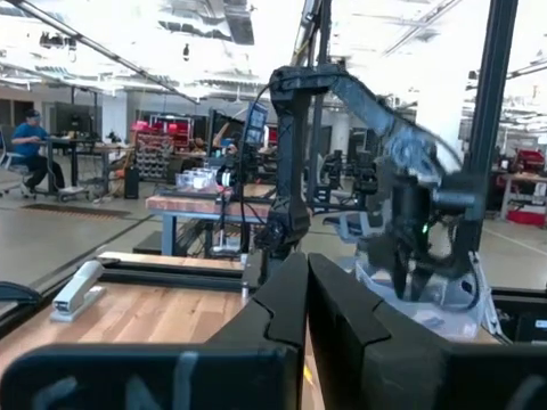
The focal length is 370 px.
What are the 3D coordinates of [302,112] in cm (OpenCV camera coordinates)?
(5.3, -16.8, 67.0)

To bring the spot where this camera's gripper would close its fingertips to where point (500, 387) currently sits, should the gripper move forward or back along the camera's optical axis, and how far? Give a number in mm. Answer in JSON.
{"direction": "back", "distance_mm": 72}

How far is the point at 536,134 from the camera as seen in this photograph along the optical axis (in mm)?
4908

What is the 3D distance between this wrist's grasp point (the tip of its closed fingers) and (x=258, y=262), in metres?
0.692

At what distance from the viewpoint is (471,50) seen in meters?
4.291

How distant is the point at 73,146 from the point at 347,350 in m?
5.859

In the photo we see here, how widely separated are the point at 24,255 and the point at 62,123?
2643 millimetres

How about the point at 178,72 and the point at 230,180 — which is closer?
the point at 230,180

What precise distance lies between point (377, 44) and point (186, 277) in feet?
15.307

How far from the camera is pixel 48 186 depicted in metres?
5.129

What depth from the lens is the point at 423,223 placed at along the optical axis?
22.24 inches

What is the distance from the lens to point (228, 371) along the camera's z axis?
0.036 m

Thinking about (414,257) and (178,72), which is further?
(178,72)

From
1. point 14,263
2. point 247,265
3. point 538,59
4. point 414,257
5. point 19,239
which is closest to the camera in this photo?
point 414,257

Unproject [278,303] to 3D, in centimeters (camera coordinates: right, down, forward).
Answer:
(0.1, 1.9, 7.3)

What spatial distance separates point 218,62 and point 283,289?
5.347 metres

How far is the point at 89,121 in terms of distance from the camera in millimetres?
5182

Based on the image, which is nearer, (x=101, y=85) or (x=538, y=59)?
(x=538, y=59)

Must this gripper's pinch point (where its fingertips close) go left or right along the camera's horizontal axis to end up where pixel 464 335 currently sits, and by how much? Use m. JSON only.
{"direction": "right", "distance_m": 0.295}

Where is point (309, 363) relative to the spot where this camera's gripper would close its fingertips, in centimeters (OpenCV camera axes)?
(3.6, 19.1, 37.7)

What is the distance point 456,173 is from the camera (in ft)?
1.783

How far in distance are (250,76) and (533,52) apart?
3446 millimetres

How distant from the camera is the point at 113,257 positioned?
816 millimetres

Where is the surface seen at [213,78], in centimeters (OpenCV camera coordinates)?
(-81.9, -174.2, 508.4)

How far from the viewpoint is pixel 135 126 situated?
5.129 m

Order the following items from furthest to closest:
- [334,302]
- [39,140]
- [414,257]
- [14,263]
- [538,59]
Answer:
[39,140]
[538,59]
[14,263]
[414,257]
[334,302]

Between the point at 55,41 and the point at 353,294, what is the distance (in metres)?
5.960
